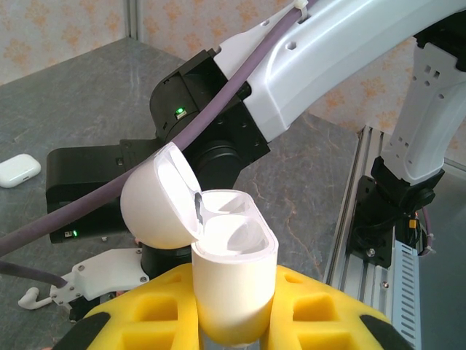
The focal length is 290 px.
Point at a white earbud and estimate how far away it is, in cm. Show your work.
Pixel: (30, 302)
Endpoints: (25, 294), (40, 307)
Apparent size = sqrt((40 - 25)^2 + (307 - 294)^2) = 20 px
Real size ≈ 2.2 cm
Depth = focal length * real size / apparent size = 290 * 2.2 / 20 = 31.9 cm
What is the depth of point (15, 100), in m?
0.552
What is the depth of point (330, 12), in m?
0.166
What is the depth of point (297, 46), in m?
0.166
